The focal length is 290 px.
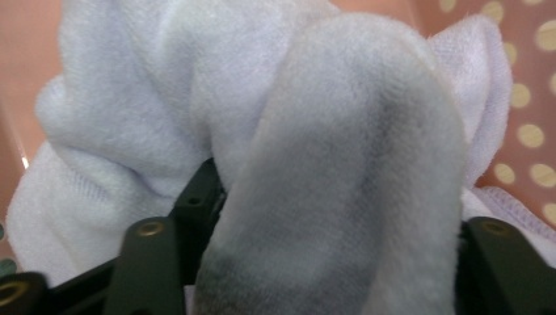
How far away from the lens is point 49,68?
13.6 cm

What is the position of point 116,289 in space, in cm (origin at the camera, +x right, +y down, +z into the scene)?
(-3.0, 2.5, 5.3)

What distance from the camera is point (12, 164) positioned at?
0.13 m

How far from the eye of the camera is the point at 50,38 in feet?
0.44

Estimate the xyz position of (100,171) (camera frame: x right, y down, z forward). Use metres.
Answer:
(-0.057, 0.004, 0.090)

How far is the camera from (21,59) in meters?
0.13

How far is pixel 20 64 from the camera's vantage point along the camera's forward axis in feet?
0.44

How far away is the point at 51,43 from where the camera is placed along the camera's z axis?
5.33 inches

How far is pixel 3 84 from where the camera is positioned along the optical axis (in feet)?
0.44

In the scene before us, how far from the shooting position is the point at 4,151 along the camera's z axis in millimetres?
130

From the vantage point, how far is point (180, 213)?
0.08 metres

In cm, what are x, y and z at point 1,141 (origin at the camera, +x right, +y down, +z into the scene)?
(-12.7, -0.8, 13.0)
